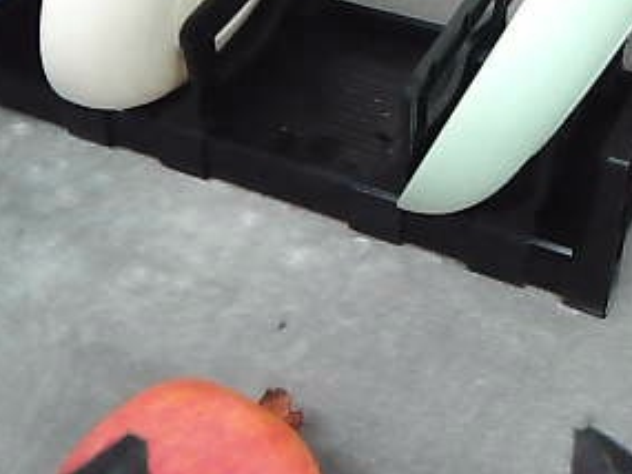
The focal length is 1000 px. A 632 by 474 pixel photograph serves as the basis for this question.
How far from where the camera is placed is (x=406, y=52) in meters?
0.455

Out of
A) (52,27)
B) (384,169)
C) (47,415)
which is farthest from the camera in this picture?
(384,169)

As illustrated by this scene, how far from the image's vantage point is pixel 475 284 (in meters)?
0.376

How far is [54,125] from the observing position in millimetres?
459

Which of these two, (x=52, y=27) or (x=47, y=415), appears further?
(x=47, y=415)

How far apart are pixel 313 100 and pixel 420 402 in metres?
0.157

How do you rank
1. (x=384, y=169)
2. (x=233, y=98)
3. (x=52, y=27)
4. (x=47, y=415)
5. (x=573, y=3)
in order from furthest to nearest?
(x=233, y=98), (x=384, y=169), (x=47, y=415), (x=52, y=27), (x=573, y=3)

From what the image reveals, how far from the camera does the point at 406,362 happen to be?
35.7 centimetres

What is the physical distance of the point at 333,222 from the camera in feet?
1.323

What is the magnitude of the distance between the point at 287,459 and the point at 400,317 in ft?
0.356

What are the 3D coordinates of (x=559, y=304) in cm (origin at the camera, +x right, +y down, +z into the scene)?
(9.0, 2.5, 36.5)

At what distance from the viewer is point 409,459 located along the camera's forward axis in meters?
0.332

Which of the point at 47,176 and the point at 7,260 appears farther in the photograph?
the point at 47,176

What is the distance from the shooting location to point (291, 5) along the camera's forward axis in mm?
458

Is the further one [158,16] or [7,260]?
[7,260]

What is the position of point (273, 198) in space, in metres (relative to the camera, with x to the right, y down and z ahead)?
(-0.017, -0.016, 0.415)

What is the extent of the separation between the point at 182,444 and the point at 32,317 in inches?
5.65

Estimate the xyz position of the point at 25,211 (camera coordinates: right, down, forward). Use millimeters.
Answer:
(-121, -11, 425)

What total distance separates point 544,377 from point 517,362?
0.011m

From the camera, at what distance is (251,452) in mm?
267

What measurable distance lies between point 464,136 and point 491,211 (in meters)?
0.093

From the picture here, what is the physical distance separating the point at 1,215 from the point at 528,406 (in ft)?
0.756

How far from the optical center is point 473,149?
0.281 metres
